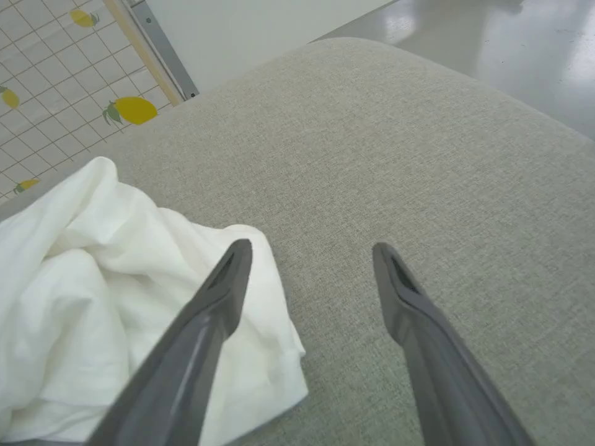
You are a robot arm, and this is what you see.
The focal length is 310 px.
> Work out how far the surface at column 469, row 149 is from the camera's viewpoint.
I'd estimate 20.0 cm.
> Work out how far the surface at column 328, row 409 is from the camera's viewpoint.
I'd estimate 13.1 cm.
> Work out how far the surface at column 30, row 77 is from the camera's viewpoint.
I'd estimate 63.8 cm.
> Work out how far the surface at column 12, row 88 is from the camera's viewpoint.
I'd estimate 63.7 cm.
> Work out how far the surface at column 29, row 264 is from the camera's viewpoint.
I'd estimate 13.7 cm.
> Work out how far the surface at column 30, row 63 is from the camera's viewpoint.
I'd estimate 62.4 cm.
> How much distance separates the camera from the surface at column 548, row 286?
14.4 cm from the camera.
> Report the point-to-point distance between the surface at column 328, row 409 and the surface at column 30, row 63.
Roughly 86.7 cm.
